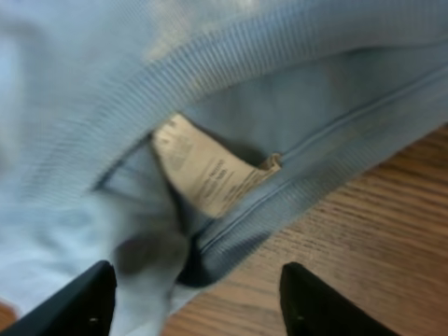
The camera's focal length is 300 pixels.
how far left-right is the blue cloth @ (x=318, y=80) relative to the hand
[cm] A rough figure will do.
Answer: 4 centimeters to the right.
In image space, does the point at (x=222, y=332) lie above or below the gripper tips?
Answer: Below.
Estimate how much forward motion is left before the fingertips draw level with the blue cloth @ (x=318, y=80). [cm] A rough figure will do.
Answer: Roughly 3 centimeters.
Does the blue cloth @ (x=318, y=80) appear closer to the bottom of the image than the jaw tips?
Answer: No.
